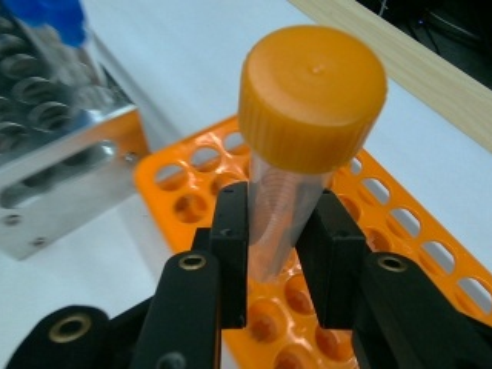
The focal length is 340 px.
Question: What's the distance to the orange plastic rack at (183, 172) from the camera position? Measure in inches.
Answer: About 7.5 inches.

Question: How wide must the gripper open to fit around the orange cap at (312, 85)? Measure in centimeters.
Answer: About 1.8 centimeters.

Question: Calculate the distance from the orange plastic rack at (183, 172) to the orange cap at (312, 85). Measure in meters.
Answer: About 0.152 meters.

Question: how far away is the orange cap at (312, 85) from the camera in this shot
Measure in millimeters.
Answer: About 43 millimeters.

